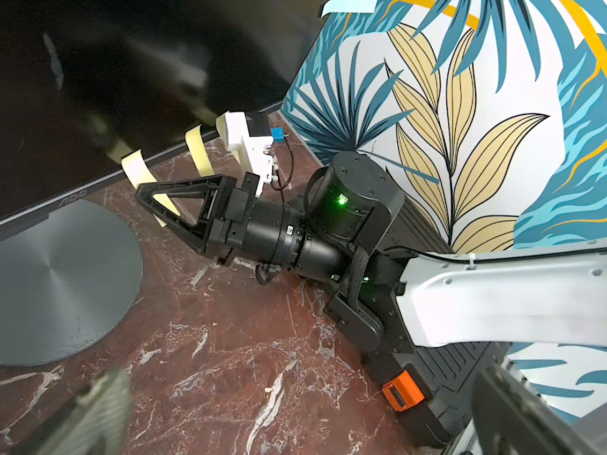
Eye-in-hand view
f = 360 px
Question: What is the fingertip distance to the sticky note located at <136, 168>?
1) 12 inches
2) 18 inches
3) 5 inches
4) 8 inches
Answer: 1

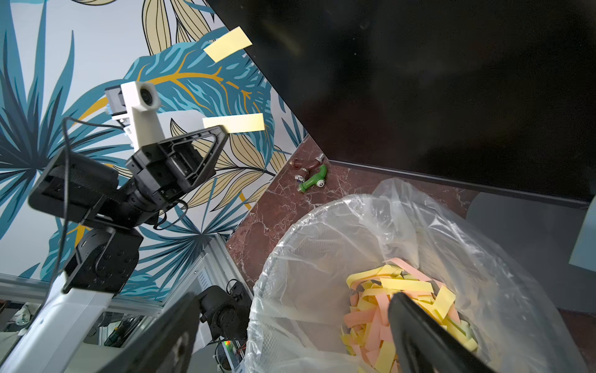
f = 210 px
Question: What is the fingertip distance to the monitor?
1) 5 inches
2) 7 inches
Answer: 2

